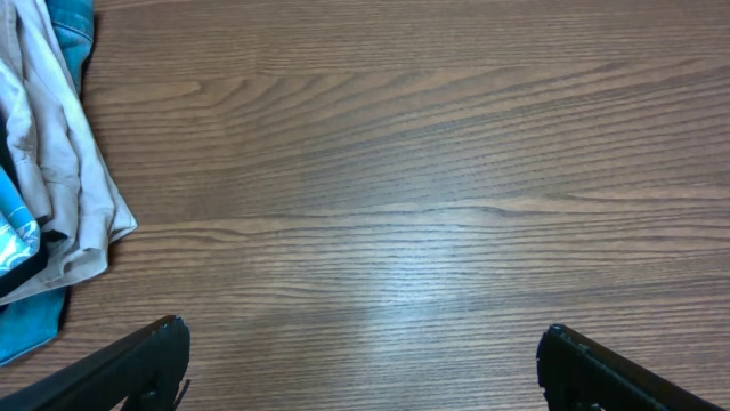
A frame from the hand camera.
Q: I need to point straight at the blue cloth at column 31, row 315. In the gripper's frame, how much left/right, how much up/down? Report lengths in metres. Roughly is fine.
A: 0.21 left and 0.09 down
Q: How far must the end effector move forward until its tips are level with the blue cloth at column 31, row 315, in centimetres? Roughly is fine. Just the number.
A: 11
